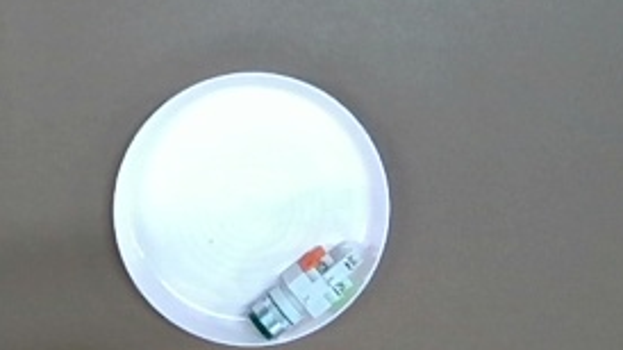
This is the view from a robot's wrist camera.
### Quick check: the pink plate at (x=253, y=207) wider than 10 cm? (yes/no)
Yes.

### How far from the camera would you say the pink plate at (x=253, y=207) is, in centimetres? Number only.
60.1

